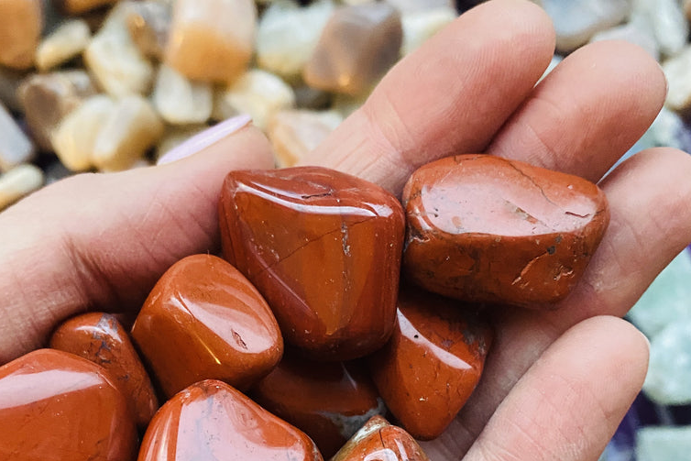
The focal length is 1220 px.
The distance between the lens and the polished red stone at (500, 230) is 7.6 in.
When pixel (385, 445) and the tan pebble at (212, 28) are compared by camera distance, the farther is the tan pebble at (212, 28).
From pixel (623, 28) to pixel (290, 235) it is 4.7 in.
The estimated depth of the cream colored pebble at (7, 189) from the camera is 10.4 in.
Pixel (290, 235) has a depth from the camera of 7.5 in.
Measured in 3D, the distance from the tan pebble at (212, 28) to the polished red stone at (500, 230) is 3.8 in.
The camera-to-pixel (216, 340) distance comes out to 7.3 in.
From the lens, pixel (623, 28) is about 10.6 in away.
